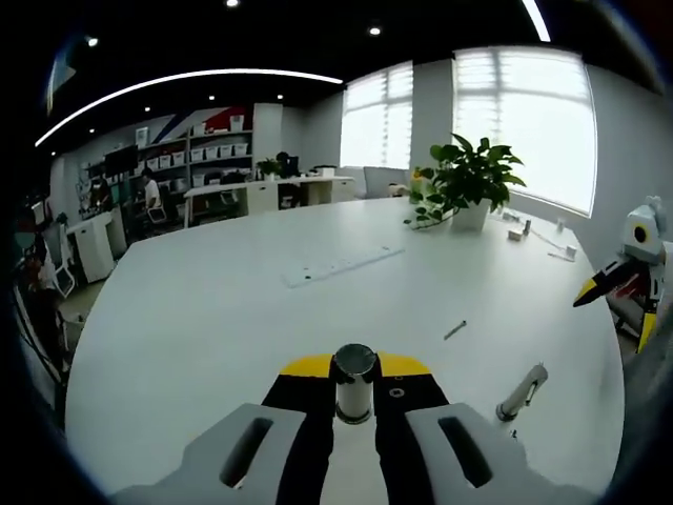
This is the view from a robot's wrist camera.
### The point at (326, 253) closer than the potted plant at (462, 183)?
Yes

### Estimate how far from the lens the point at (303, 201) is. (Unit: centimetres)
371 cm

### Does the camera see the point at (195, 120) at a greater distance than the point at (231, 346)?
Yes

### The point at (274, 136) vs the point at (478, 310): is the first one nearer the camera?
No

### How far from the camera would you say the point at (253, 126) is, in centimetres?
414 cm

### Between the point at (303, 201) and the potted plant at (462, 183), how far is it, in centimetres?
332 cm

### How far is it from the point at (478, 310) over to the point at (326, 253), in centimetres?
35 cm

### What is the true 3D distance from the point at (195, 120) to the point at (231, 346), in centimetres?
583 cm

